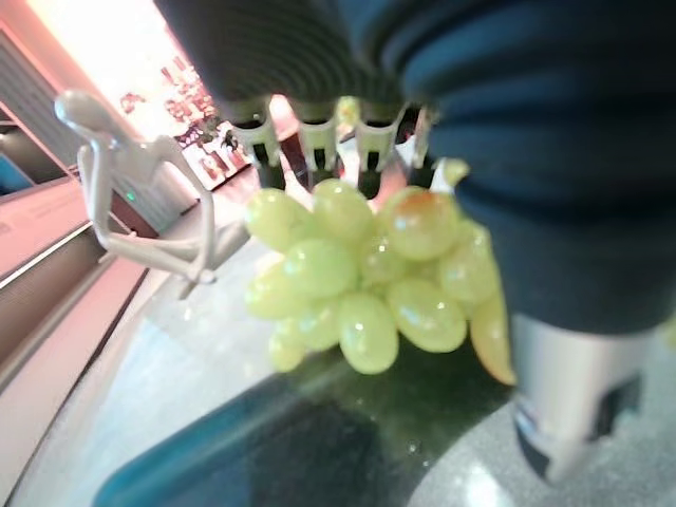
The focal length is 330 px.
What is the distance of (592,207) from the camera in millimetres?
47

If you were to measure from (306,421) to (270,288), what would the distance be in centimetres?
5.8

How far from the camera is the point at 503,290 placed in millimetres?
64

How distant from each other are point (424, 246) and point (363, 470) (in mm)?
78

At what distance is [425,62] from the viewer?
5.3 cm

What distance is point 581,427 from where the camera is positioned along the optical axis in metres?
0.060

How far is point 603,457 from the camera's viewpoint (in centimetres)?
8.1

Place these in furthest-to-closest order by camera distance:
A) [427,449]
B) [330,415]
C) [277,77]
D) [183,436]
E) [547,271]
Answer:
[183,436] > [330,415] > [427,449] > [277,77] > [547,271]

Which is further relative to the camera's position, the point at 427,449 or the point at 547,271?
the point at 427,449

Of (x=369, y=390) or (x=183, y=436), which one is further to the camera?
(x=183, y=436)

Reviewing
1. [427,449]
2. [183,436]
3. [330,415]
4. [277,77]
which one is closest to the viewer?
[277,77]

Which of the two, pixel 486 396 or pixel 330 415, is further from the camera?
pixel 330 415

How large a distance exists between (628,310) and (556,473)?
42mm

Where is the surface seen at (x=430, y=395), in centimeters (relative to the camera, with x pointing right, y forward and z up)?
(3.1, 11.8, -4.6)

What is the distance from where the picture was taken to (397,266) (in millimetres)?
113

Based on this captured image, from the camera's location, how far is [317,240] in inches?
4.60

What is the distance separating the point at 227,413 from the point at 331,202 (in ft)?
0.394

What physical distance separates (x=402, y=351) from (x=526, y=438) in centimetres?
6.9

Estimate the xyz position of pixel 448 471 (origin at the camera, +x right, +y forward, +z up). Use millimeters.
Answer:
(30, 96, -60)

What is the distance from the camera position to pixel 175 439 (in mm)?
169

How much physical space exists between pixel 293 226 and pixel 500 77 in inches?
3.39

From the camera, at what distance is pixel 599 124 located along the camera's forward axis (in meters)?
0.043

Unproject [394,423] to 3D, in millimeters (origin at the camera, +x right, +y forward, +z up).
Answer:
(18, 116, -55)
